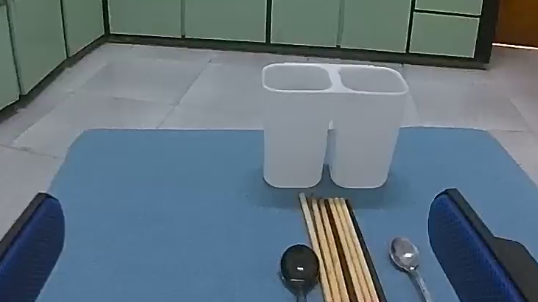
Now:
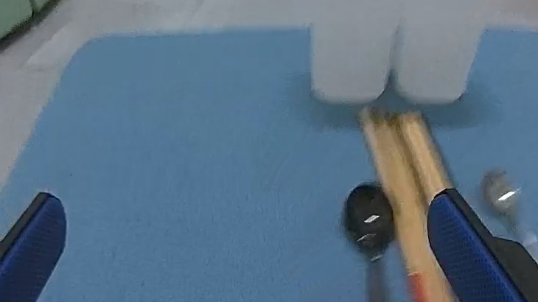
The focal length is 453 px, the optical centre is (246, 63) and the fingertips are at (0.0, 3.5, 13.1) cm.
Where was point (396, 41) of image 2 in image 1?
[329, 143]
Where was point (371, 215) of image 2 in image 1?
[299, 267]
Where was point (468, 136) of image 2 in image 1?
[382, 214]
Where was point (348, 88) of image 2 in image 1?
[290, 178]
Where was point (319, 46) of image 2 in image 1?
[268, 146]
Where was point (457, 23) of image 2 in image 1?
[377, 129]
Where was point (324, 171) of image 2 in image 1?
[268, 235]
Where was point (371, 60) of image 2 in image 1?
[308, 157]
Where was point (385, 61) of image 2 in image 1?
[321, 158]
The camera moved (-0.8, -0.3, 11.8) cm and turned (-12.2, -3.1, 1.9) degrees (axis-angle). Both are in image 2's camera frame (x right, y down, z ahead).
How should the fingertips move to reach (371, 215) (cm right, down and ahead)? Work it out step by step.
In image 1: (299, 267)
Lens distortion: too large to triangulate
Depth by eye ≈ 26.4 cm
Right of the camera ≈ 7.8 cm
Down from the camera ≈ 9.5 cm
From the fingertips = (right, down, depth) - fingertips = (7.8, 9.5, 26.4) - (0.0, 3.5, 13.1) = (7.8, 6.0, 13.3) cm
Between the fingers? no
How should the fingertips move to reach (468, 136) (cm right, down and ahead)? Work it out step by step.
In image 1: (382, 214)
Lens distortion: too large to triangulate
Depth by eye ≈ 33.0 cm
Right of the camera ≈ 17.9 cm
Down from the camera ≈ 5.8 cm
From the fingertips = (right, down, depth) - fingertips = (17.9, 5.8, 33.0) - (0.0, 3.5, 13.1) = (17.9, 2.3, 19.9) cm
Between the fingers? no
